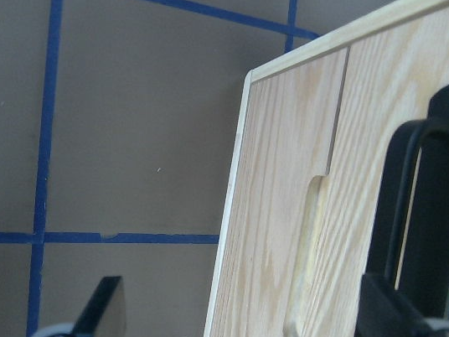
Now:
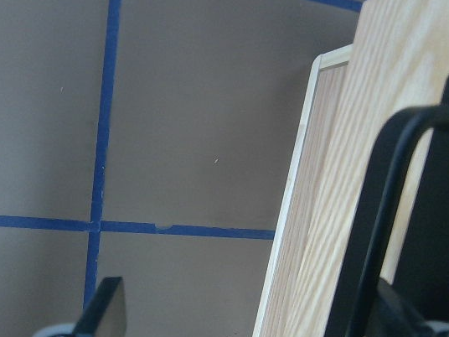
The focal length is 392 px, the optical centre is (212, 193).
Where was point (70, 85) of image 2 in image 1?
[10, 99]
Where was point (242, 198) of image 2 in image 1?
[185, 204]
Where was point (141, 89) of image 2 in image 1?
[82, 102]
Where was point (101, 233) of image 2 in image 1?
[45, 244]
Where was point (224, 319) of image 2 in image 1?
[174, 325]
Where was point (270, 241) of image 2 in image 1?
[215, 244]
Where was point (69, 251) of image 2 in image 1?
[13, 264]
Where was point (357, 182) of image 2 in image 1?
[280, 174]
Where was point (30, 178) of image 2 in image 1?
out of view
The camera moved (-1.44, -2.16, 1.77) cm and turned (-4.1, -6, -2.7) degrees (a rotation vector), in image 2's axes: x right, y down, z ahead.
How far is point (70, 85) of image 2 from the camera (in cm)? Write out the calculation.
In image 1: (10, 99)
Lens distortion: small
Without the rotation = (10, 99) rotated by (4.1, 6, 2.7) degrees = (61, 66)
Disparity in y = 66 - 85 = -19 px
Pixels from centre = 66 - 193 = -127 px
Depth = (focal length * move down - pixels from centre * move ahead) / disparity = (392 * (-2.16) - (-127) * 1.77) / (-19) = (-846.72 - (-224.79)) / (-19) = -621.93 / (-19) = 32.7 cm
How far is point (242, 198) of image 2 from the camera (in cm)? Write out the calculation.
In image 1: (185, 204)
Lens distortion: small
Without the rotation = (185, 204) rotated by (4.1, 6, 2.7) degrees = (226, 176)
Disparity in y = 176 - 198 = -22 px
Pixels from centre = 176 - 193 = -17 px
Depth = (focal length * move down - pixels from centre * move ahead) / disparity = (392 * (-2.16) - (-17) * 1.77) / (-22) = (-846.72 - (-30.09)) / (-22) = -816.63 / (-22) = 37.1 cm
